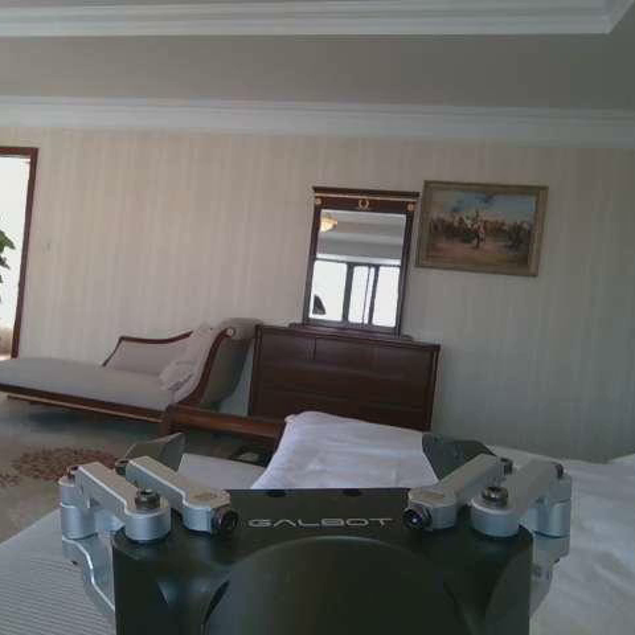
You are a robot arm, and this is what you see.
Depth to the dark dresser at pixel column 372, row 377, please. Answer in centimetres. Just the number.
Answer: 321
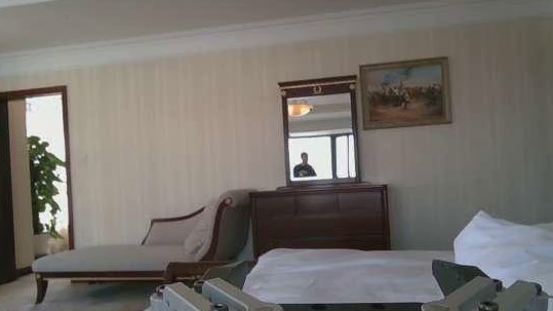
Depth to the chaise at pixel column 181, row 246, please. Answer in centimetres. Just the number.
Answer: 360
